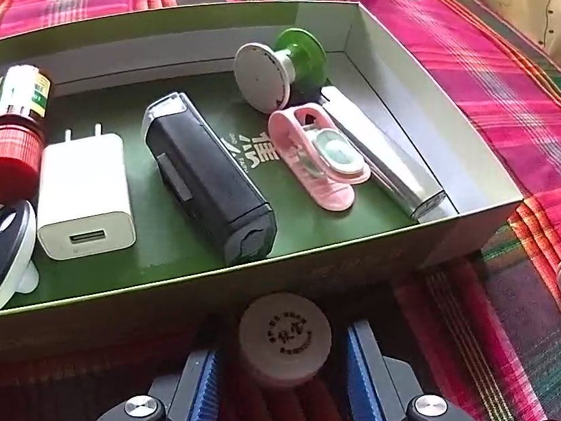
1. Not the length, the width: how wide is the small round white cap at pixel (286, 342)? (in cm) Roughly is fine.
3 cm
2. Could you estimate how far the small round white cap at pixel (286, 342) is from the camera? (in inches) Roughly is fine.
4 in
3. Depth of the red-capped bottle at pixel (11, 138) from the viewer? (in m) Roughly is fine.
0.13 m
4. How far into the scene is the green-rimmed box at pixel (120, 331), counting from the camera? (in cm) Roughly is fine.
11 cm
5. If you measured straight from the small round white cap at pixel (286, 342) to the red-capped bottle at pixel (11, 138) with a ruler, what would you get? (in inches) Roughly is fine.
5 in
